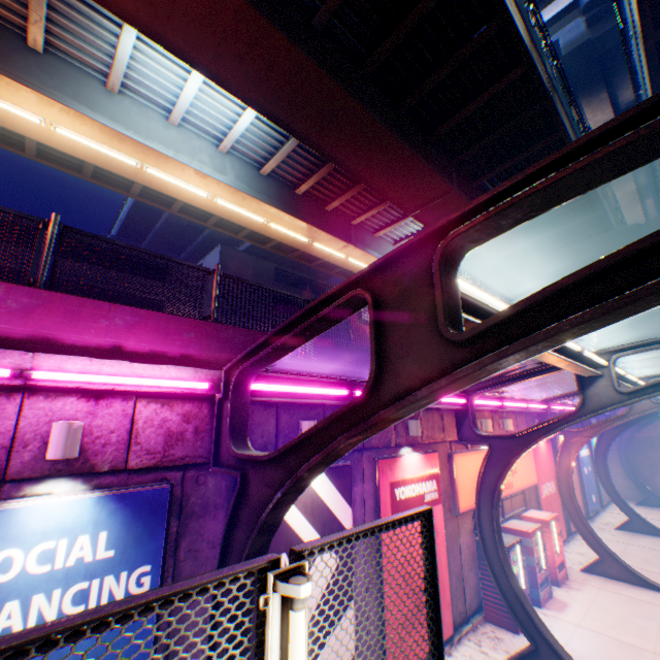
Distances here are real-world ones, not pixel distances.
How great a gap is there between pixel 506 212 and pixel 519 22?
36.7 ft

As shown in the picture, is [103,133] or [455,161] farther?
[455,161]

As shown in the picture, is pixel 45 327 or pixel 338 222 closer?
pixel 45 327

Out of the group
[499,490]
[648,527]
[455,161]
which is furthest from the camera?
[648,527]

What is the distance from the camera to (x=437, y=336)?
2.46 meters

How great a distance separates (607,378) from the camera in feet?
23.5

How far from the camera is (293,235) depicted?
15.3 metres

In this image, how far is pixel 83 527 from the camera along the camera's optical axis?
157 inches

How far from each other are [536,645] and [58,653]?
9052 mm

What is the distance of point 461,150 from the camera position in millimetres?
12734

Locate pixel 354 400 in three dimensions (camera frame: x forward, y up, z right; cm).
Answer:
(287, -62, 21)

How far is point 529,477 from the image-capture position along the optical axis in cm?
1320

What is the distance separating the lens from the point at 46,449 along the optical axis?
3.99 m

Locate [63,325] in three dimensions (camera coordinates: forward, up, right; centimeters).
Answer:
(438, 6, -353)

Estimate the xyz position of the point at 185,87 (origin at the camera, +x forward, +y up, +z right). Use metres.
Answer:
(10.27, 7.55, -4.51)

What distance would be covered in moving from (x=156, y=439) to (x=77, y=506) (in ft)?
3.61

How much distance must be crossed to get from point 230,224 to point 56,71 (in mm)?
9039

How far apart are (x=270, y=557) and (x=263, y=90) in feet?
34.2

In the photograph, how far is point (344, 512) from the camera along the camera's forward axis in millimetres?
6746

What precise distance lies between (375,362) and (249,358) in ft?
7.63

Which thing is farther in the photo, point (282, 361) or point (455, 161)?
point (455, 161)

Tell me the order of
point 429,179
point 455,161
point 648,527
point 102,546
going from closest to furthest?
point 102,546, point 429,179, point 455,161, point 648,527

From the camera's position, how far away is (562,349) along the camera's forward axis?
5.94 m
